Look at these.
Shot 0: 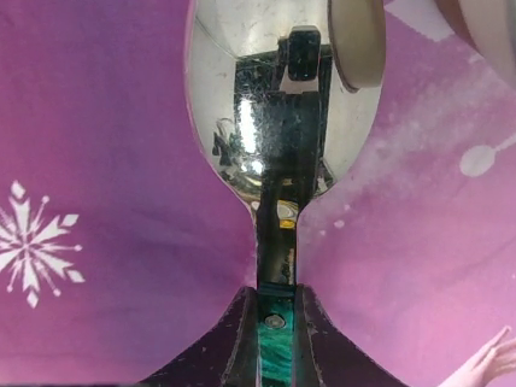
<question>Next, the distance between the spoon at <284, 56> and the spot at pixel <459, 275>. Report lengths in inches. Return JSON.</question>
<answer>{"value_in": 4.0}</answer>
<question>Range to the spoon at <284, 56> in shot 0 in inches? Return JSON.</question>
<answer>{"value_in": 4.1}</answer>
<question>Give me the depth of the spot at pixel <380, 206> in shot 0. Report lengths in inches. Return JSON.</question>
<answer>{"value_in": 5.8}</answer>
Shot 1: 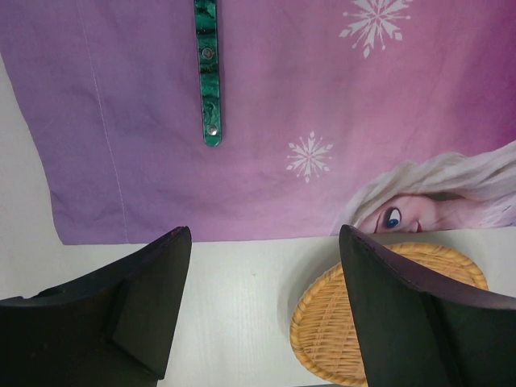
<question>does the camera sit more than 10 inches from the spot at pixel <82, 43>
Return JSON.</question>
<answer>{"value": false}</answer>
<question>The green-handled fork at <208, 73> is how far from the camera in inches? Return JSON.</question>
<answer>{"value_in": 7.4}</answer>
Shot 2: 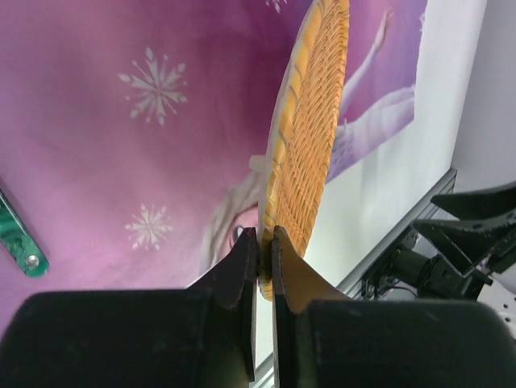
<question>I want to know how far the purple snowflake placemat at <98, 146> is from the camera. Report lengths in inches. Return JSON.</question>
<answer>{"value_in": 7.0}</answer>
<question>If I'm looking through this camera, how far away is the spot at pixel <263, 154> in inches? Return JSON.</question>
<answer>{"value_in": 10.7}</answer>
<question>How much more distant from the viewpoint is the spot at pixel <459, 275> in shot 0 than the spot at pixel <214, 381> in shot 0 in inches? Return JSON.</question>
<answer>{"value_in": 3.2}</answer>
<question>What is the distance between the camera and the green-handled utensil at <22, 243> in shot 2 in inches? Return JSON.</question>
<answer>{"value_in": 6.4}</answer>
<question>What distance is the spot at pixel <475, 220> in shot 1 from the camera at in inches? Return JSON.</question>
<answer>{"value_in": 9.9}</answer>
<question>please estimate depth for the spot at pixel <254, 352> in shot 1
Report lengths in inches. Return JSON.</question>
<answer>{"value_in": 12.5}</answer>
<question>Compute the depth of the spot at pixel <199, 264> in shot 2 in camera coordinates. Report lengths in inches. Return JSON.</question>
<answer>{"value_in": 10.2}</answer>
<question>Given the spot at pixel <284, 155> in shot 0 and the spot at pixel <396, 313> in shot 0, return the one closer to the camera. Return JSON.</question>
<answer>{"value": "spot at pixel <284, 155> in shot 0"}</answer>
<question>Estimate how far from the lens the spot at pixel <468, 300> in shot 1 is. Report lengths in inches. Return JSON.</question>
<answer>{"value_in": 2.5}</answer>
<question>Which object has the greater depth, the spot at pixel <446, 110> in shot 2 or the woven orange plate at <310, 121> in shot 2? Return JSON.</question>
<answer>{"value": "spot at pixel <446, 110> in shot 2"}</answer>
